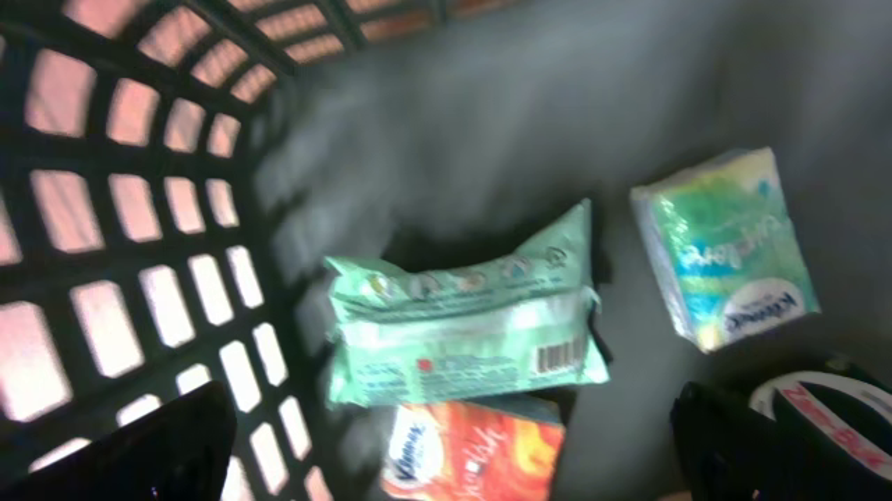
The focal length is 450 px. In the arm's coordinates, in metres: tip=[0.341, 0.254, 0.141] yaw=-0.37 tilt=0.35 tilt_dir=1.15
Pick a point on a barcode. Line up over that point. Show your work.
Barcode: at (562, 355)
Where the gripper would land: (442, 313)
Offset right in the picture ≈ 0.050 m
Offset up in the picture ≈ -0.019 m
Picture right, in the arm's axes = (cos(yaw), sin(yaw)) = (cos(-0.37), sin(-0.37)) = (0.932, -0.362)
Picture up, in the arm's axes = (-sin(yaw), cos(yaw)) = (0.362, 0.932)
Move = offset right × picture right + offset up × picture up = 0.050 × (0.932, -0.362) + (-0.019) × (0.362, 0.932) = (0.040, -0.036) m
New position = tip + move = (0.341, 0.254) + (0.040, -0.036) = (0.381, 0.218) m
Distance to move = √(0.040² + (-0.036)²) = 0.054 m
Lined up to begin with (within 0.02 m)? 0.054 ≥ 0.02, so no
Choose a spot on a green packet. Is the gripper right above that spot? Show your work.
Green packet: at (463, 333)
Where the gripper would land: (442, 313)
Offset right in the picture ≈ 0.008 m
Offset up in the picture ≈ -0.008 m
Picture right, in the arm's axes = (cos(yaw), sin(yaw)) = (cos(-0.37), sin(-0.37)) = (0.932, -0.362)
Picture up, in the arm's axes = (-sin(yaw), cos(yaw)) = (0.362, 0.932)
Move = offset right × picture right + offset up × picture up = 0.008 × (0.932, -0.362) + (-0.008) × (0.362, 0.932) = (0.005, -0.010) m
New position = tip + move = (0.341, 0.254) + (0.005, -0.010) = (0.346, 0.244) m
Distance to move = √(0.005² + (-0.010)²) = 0.011 m
Lined up (within 0.02 m)? 0.011 < 0.02, so yes
